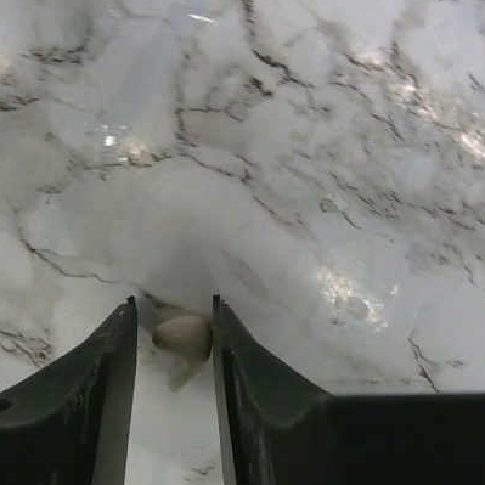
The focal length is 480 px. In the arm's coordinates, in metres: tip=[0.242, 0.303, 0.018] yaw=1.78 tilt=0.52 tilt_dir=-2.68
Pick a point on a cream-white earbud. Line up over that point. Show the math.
Cream-white earbud: pixel (184, 337)
Going straight down, the gripper lands at: (177, 308)
Gap right in the image ~ 0.002 m
Gap up in the image ~ -0.008 m
Image right, in the arm's axes = (cos(yaw), sin(yaw)) = (cos(1.78), sin(1.78)) = (-0.208, 0.978)
Image up, in the arm's axes = (-sin(yaw), cos(yaw)) = (-0.978, -0.208)
Move = gap right * image right + gap up * image up = 0.002 * (-0.208, 0.978) + (-0.008) * (-0.978, -0.208) = (0.007, 0.004) m
New position = tip + move = (0.242, 0.303) + (0.007, 0.004) = (0.249, 0.307) m
Length of the move = sqrt(0.007**2 + 0.004**2) = 0.008 m
Lined up before moving (within 0.02 m)? 0.008 < 0.02, so yes
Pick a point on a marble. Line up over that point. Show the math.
Marble: pixel (327, 142)
Going straight down, the gripper lands at: (177, 308)
Gap right in the image ~ 0.042 m
Gap up in the image ~ 0.052 m
Image right, in the arm's axes = (cos(yaw), sin(yaw)) = (cos(1.78), sin(1.78)) = (-0.208, 0.978)
Image up, in the arm's axes = (-sin(yaw), cos(yaw)) = (-0.978, -0.208)
Move = gap right * image right + gap up * image up = 0.042 * (-0.208, 0.978) + 0.052 * (-0.978, -0.208) = (-0.060, 0.030) m
New position = tip + move = (0.242, 0.303) + (-0.060, 0.030) = (0.182, 0.333) m
Length of the move = sqrt((-0.060)**2 + 0.030**2) = 0.067 m
Lined up before moving (within 0.02 m)? 0.067 >= 0.02, so no
